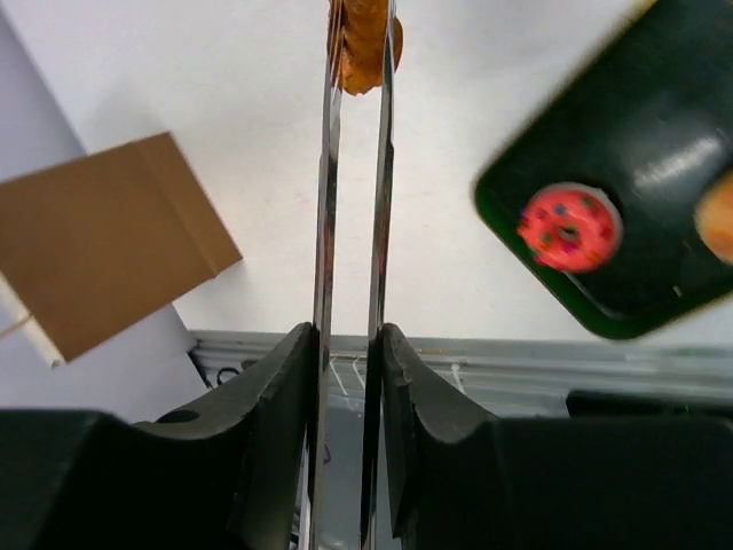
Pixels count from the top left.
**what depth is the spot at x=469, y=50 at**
Roughly 342 mm

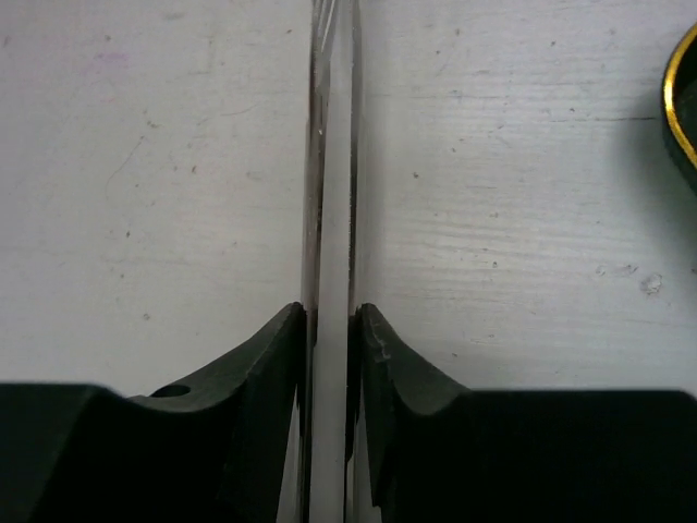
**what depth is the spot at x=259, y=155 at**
Roughly 176 mm

